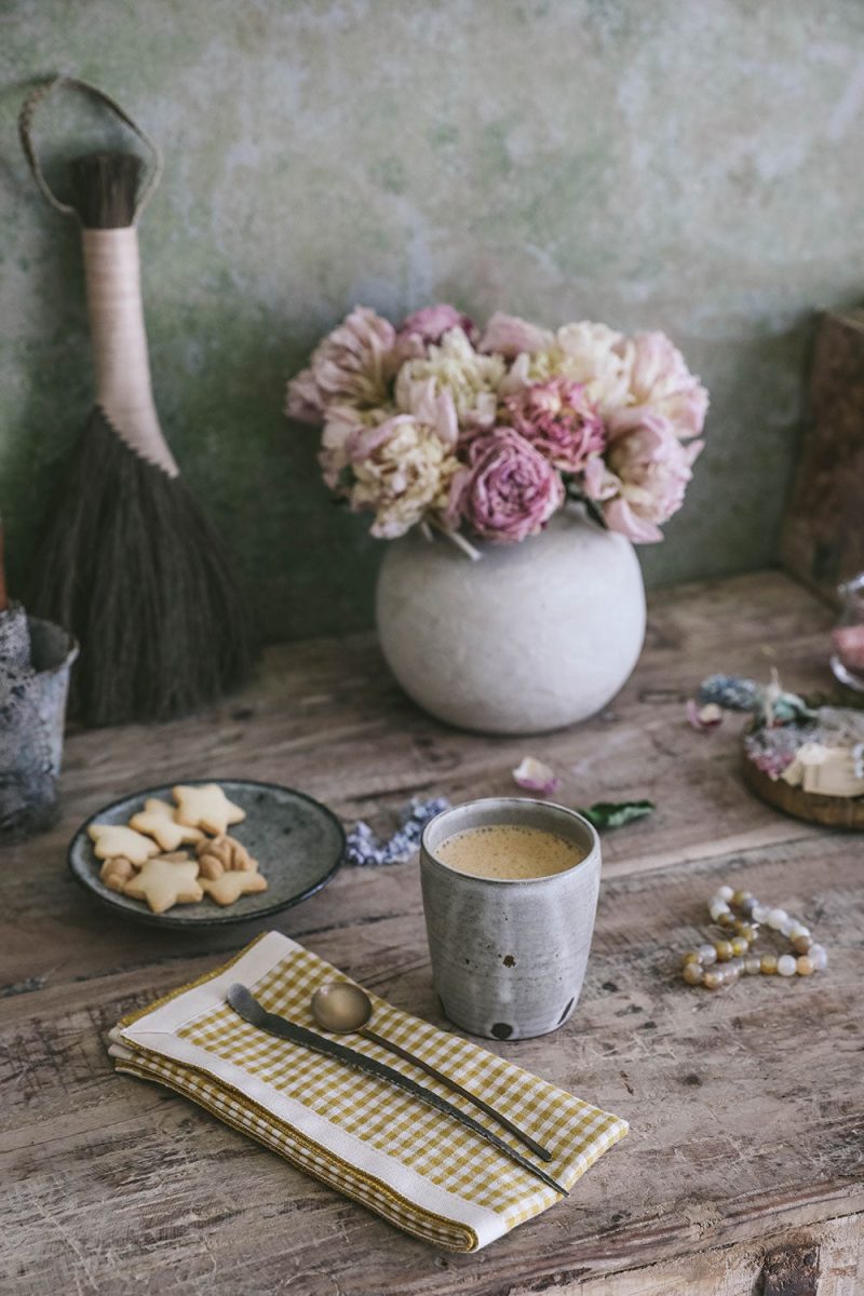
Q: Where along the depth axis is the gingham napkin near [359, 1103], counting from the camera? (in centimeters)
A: 98.1 centimeters.
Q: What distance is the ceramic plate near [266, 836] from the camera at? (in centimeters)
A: 118.6 centimeters.
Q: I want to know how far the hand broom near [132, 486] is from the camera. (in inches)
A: 51.3 inches.
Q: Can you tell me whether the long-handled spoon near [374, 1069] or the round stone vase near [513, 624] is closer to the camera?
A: The long-handled spoon.
